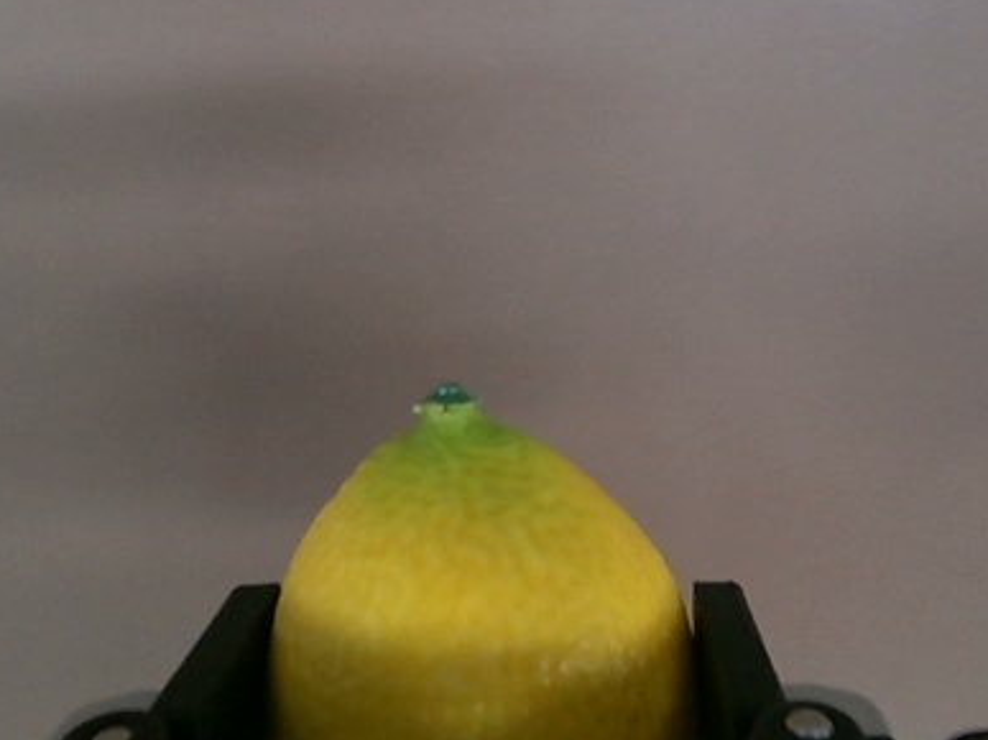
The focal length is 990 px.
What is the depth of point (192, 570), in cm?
37.9
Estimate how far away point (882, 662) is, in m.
0.399
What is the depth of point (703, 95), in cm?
34.0
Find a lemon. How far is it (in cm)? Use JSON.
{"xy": [483, 636], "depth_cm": 11.6}
